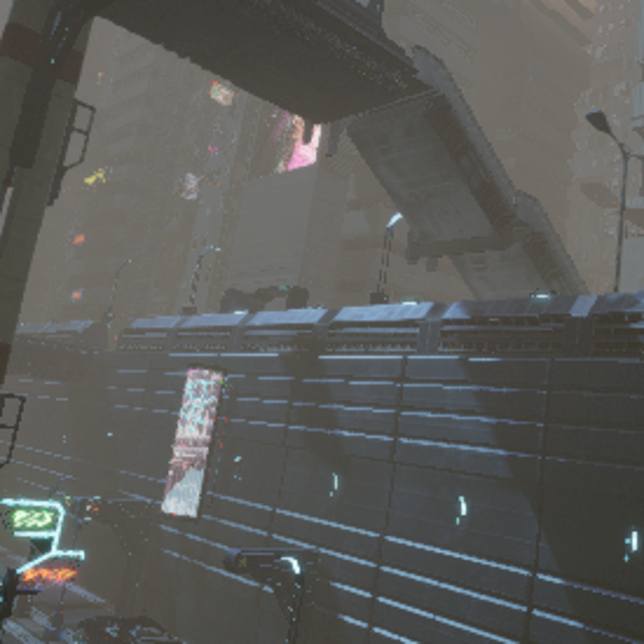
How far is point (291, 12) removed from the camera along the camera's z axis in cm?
2160

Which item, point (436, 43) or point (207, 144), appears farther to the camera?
point (207, 144)

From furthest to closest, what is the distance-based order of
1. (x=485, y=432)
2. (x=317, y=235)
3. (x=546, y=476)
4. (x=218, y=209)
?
(x=218, y=209), (x=317, y=235), (x=485, y=432), (x=546, y=476)

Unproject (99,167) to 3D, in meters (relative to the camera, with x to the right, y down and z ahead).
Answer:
(-22.22, -16.08, 79.31)

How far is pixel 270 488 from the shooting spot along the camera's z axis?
1208 inches

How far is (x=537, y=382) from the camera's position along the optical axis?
2169 cm

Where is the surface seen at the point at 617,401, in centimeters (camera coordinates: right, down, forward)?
(804, 213, 1960)

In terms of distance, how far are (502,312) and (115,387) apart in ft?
83.2

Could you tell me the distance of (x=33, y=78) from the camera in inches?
886

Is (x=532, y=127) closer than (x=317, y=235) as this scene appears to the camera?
No

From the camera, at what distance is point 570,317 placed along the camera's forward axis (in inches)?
856

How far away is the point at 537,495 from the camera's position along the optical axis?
21201 mm

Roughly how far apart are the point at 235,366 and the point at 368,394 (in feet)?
29.0

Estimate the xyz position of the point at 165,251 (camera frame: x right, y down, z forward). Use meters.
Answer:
(-14.20, -6.81, 72.12)

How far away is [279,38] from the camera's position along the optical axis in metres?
22.3

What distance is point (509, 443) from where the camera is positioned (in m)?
22.0

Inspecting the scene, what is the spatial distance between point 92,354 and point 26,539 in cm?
1159

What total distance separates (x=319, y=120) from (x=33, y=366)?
24.4 meters

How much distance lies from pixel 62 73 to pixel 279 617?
65.2ft

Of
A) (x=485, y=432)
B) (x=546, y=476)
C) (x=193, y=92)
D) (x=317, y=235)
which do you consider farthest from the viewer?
(x=193, y=92)

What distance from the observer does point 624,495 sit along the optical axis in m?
19.0

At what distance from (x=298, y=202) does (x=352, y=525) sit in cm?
3045

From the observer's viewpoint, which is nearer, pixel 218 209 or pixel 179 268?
pixel 218 209
